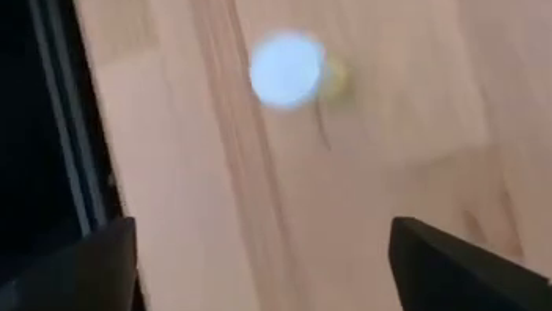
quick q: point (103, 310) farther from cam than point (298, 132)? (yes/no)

No.

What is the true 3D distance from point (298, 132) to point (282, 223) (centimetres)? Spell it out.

Five centimetres.

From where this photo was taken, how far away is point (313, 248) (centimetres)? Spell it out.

Twenty-four centimetres.

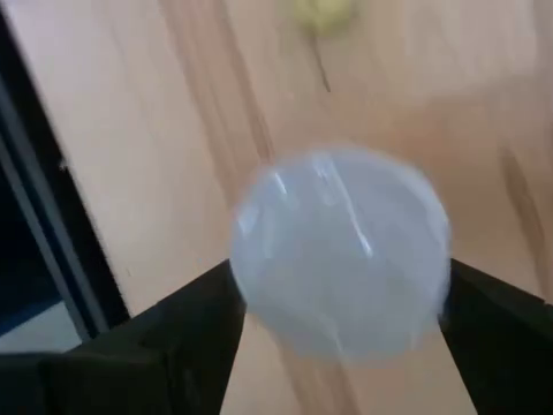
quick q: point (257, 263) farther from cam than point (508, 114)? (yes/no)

No.

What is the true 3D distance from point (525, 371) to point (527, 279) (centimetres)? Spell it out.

Seven centimetres.

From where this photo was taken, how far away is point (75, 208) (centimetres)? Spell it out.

Eighteen centimetres.

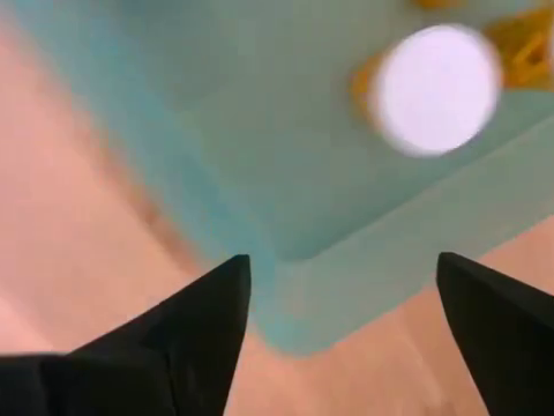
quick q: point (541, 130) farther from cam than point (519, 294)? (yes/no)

Yes.

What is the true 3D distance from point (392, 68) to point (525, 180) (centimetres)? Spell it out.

Fourteen centimetres.

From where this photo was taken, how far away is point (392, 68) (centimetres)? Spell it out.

Thirteen centimetres.

